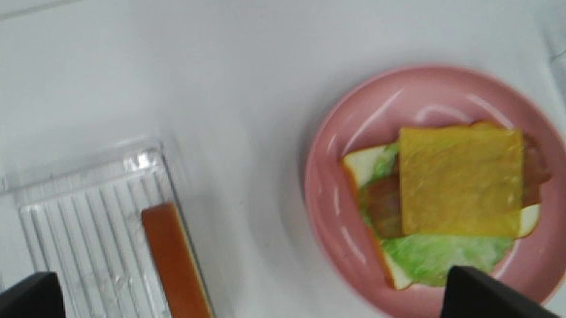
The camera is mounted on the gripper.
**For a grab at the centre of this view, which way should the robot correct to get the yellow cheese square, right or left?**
right

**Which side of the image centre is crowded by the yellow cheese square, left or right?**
right

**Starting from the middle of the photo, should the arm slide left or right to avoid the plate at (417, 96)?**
left

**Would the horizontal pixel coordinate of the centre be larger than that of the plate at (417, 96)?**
no

